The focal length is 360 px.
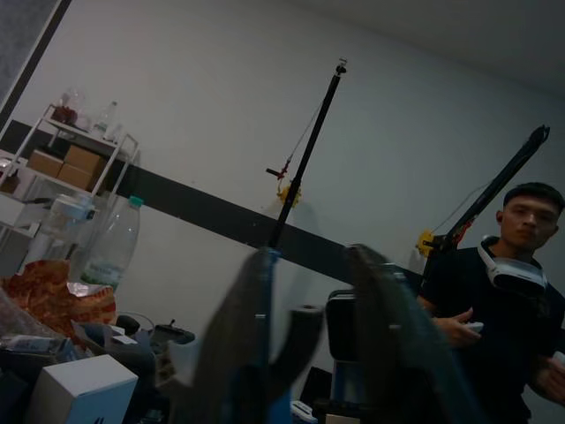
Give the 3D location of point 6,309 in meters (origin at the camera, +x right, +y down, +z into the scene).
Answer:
(-0.289, 0.102, 0.369)

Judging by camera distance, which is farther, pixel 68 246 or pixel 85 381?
pixel 68 246

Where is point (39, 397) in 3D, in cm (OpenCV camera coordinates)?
(-19.5, 14.7, 28.2)

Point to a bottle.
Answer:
(113, 247)

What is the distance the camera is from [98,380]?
0.996 ft

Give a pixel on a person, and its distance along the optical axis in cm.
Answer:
(508, 308), 111.5 cm

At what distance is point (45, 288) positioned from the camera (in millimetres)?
403

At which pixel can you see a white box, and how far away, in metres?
(76, 389), 0.279 metres

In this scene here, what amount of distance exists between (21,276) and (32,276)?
16 mm

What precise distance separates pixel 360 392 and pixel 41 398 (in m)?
0.252

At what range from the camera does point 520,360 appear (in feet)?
3.542

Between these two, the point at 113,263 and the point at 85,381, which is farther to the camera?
the point at 113,263

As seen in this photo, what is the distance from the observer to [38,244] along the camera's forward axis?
0.584m

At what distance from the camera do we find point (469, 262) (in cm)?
121.6

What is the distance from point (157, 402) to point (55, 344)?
16.3cm

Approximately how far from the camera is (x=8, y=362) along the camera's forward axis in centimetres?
30.5

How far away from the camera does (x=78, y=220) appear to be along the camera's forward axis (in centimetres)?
58.4

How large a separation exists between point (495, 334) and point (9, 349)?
1216 millimetres

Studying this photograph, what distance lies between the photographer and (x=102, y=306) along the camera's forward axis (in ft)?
1.388

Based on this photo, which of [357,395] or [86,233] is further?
[86,233]
